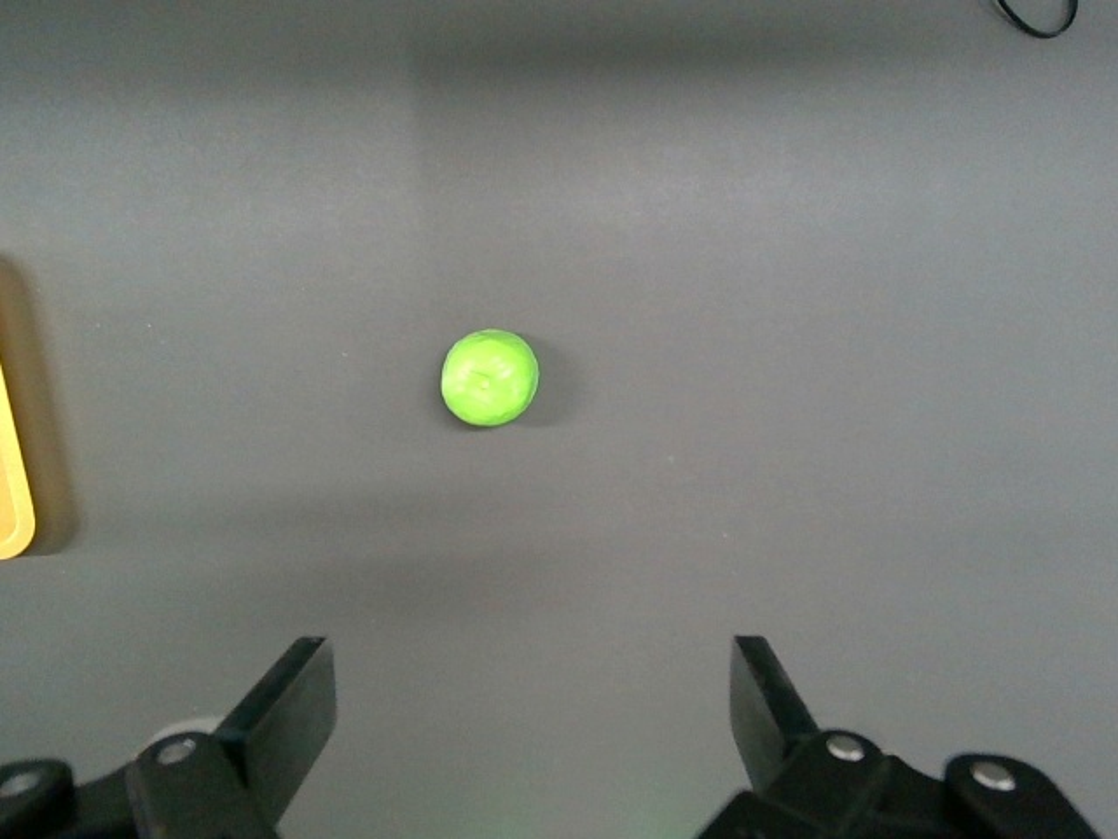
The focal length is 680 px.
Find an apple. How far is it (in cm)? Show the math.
Pixel: (488, 378)
Edge pixels: (489, 329), (489, 427)
Span in the image = 427 − 329 = 98 px
True span ≈ 7.5 cm
Depth = focal length × true span ÷ span in the image = 680 × 7.5 ÷ 98 = 52.0 cm
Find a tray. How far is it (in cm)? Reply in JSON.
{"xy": [13, 474], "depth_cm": 56.4}
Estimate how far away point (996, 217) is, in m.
0.549
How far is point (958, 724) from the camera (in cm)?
63.7
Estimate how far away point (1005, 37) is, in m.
0.525
